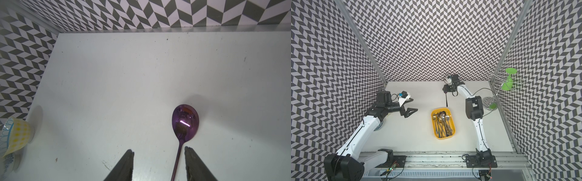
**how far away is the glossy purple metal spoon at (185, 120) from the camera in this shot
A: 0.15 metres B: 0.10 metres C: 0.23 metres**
A

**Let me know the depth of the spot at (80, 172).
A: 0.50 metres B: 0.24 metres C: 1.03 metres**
B

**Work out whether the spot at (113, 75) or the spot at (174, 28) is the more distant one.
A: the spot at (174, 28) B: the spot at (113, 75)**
B

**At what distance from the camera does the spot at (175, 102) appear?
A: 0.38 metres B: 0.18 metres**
B

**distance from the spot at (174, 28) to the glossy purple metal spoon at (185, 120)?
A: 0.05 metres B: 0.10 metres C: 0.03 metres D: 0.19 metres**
D

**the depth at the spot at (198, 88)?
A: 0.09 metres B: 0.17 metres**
B

